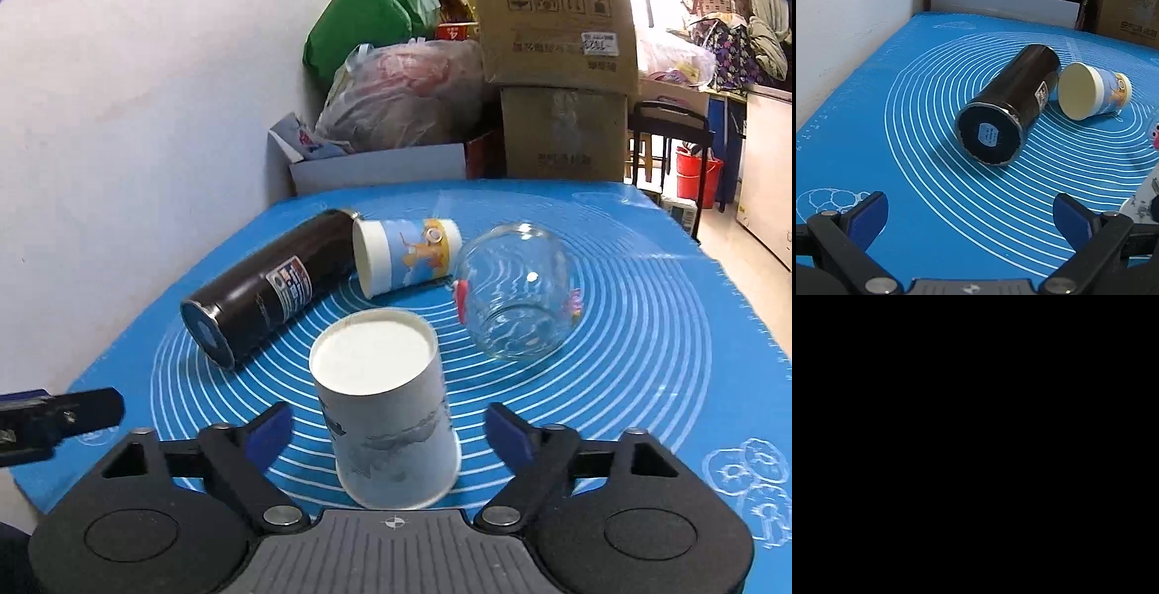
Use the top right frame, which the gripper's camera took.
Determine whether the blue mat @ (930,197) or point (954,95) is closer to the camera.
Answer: Closer: the blue mat @ (930,197)
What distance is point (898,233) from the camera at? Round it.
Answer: Looks like 9 inches.
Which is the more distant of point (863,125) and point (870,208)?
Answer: Point (863,125) is further away.
